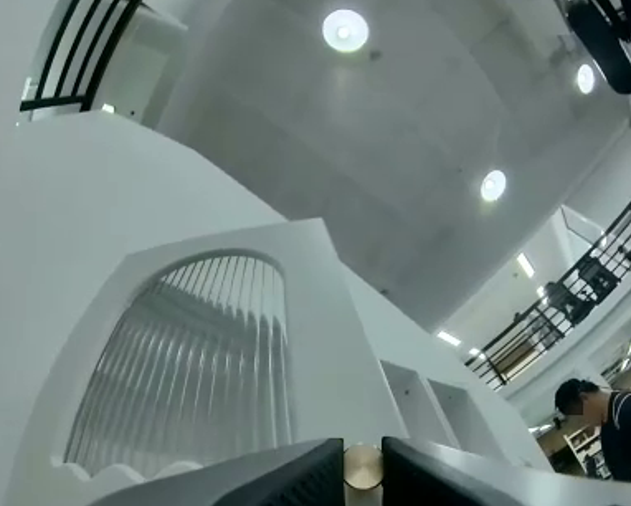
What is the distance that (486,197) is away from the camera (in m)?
4.125

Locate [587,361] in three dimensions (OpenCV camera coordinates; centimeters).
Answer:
(394.2, 134.0, 208.8)

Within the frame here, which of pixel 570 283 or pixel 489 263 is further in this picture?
pixel 489 263

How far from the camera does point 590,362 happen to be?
6.663ft

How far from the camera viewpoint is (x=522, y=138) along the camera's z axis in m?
3.726

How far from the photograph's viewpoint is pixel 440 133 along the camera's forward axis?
3953mm

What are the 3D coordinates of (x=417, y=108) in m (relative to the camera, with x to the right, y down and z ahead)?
(1.550, -2.468, 3.818)

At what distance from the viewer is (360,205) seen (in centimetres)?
463.5

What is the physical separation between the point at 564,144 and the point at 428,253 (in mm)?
3792

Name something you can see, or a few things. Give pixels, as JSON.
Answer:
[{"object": "small knob", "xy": [364, 470]}]

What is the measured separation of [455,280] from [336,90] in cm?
452.9

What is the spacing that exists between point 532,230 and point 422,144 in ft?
10.625

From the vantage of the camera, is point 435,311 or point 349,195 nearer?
point 349,195

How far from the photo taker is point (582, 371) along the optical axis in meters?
2.089

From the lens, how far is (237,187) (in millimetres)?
1753

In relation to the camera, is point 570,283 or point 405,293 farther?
point 405,293

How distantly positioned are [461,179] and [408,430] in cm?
487.0

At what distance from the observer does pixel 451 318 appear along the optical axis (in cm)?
537.8
